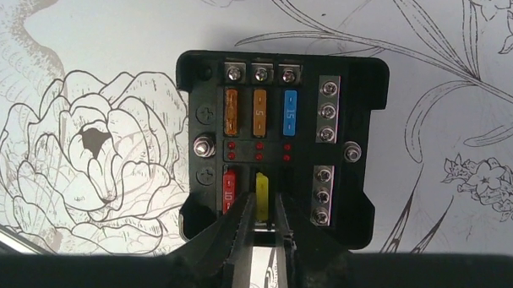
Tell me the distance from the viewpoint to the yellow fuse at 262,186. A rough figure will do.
150 millimeters

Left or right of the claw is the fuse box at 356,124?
right

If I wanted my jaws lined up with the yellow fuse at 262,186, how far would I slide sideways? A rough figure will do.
2 millimeters to the right

